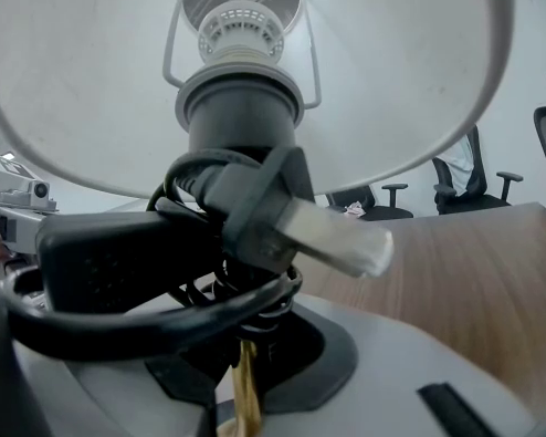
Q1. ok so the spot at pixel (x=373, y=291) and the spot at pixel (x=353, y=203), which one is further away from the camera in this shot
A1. The spot at pixel (x=353, y=203).

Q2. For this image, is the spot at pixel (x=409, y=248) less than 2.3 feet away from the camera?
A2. Yes.

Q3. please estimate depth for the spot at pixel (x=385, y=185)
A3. Estimated at 4.2 feet.

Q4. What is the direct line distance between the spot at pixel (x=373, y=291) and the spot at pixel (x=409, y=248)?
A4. Roughly 0.5 feet in a straight line.

